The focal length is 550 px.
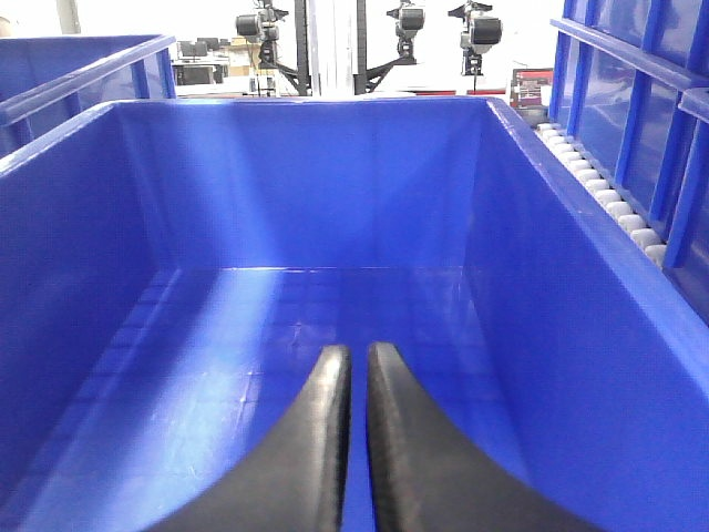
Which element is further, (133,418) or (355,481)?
(133,418)

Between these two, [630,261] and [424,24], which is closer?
[630,261]

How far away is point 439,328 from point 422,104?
191mm

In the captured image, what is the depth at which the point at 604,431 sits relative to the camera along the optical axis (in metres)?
0.227

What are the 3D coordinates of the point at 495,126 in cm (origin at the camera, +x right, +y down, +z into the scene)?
(10.8, -9.4, 42.5)

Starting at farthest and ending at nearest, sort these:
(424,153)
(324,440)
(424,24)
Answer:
(424,24) > (424,153) > (324,440)

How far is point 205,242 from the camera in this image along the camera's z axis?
0.539 m

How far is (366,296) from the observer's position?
50.4cm

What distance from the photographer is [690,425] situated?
0.547ft

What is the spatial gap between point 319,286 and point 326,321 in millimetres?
56

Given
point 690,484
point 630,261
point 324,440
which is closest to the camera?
point 324,440

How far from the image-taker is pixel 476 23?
1.600m

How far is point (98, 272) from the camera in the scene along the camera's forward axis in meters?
0.435

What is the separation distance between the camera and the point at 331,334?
0.457 meters

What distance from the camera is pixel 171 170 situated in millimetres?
504

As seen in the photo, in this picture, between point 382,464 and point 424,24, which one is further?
point 424,24

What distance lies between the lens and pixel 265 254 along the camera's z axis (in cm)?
54.4

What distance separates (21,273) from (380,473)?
0.332m

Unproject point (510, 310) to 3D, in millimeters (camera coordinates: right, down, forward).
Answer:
(104, 42, 371)

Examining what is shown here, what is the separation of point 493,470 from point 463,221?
455 mm

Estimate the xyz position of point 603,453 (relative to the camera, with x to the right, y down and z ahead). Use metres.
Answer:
(0.102, 0.085, 0.228)

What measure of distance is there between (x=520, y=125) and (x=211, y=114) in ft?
0.850

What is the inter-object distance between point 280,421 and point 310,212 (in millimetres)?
440
